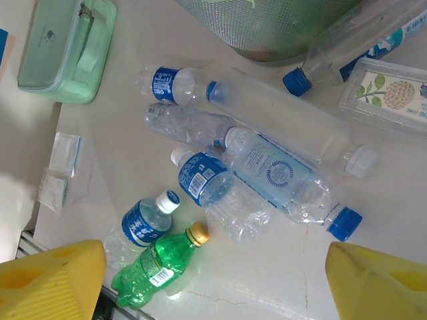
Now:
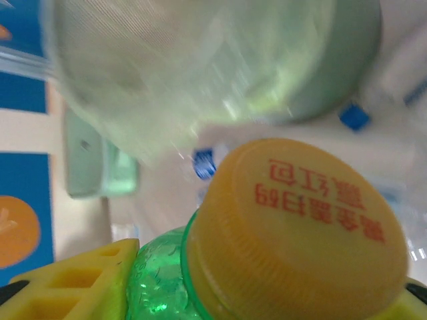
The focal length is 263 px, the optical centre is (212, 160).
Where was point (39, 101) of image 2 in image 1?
out of view
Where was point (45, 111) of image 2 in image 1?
out of view
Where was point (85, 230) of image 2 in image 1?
[26, 129]
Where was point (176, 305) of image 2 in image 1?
moved
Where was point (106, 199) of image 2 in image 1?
[59, 103]
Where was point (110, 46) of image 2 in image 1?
out of view
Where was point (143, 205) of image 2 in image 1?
[94, 117]
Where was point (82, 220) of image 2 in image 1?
[26, 117]
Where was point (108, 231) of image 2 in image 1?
[51, 140]
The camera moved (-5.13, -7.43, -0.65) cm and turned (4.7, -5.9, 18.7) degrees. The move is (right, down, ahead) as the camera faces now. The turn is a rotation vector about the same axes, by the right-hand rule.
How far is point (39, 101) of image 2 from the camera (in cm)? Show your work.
Match in image 1: out of view, so can't triangulate
Estimated depth ≈ 70.4 cm
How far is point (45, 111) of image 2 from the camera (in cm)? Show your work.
Match in image 1: out of view, so can't triangulate
Estimated depth ≈ 71.1 cm
